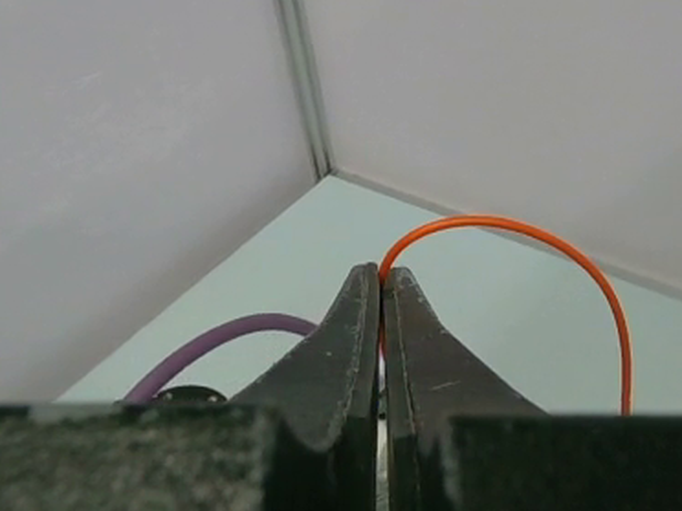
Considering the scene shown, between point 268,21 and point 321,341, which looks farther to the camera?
point 268,21

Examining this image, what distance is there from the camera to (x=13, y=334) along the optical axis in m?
0.928

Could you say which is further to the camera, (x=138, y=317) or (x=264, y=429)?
(x=138, y=317)

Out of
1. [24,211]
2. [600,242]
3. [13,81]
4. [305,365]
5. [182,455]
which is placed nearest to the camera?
[182,455]

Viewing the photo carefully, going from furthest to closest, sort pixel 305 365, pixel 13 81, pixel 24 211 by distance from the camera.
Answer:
pixel 24 211 > pixel 13 81 > pixel 305 365

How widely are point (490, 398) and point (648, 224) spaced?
870 mm

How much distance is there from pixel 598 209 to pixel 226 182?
55.0 centimetres

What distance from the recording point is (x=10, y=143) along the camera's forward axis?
830 mm

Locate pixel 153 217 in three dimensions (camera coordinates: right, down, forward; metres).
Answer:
(-0.264, -0.056, 1.027)

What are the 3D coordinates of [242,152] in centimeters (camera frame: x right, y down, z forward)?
(-15.1, -16.0, 111.4)

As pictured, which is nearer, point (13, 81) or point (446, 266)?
point (13, 81)

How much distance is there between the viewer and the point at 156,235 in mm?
1046

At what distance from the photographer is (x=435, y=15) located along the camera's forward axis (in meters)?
0.883

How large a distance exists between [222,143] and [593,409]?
25.04 inches

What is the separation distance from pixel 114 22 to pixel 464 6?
427 mm

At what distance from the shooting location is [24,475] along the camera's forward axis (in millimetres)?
34

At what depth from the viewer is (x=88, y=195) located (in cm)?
93.6

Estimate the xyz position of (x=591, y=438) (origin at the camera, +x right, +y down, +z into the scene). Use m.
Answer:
(0.011, 0.008, 0.033)

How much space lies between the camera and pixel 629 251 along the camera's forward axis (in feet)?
3.009

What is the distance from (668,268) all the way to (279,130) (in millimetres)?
620

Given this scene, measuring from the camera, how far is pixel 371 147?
44.89 inches

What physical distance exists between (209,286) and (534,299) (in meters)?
0.460

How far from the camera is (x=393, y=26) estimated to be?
0.943m
